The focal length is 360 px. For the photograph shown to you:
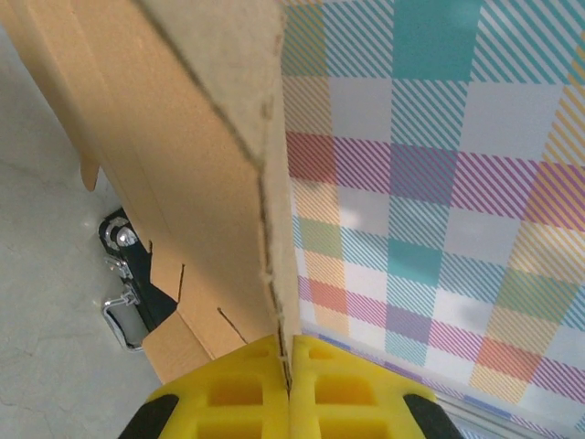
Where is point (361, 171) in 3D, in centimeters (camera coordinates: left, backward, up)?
(-11.3, -54.7, 7.5)

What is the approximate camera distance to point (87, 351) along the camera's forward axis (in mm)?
449

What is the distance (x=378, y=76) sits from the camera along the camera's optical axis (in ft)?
1.465

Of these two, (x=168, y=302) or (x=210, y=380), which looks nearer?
(x=210, y=380)

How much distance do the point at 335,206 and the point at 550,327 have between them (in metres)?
0.378

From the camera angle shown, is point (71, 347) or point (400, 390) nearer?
point (400, 390)

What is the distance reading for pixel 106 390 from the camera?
0.488m

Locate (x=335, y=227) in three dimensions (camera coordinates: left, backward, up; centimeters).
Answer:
(-8.8, -65.1, -1.2)

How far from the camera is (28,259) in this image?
1.203 ft

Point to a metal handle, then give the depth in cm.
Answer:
(119, 315), 47.4 cm

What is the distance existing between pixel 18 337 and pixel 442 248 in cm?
56.2

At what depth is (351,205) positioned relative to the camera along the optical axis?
23.60 inches

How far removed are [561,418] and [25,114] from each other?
933mm

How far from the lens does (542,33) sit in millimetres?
340

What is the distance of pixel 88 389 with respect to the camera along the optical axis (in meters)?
0.462

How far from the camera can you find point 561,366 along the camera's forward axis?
1.886 ft

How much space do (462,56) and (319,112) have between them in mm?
199
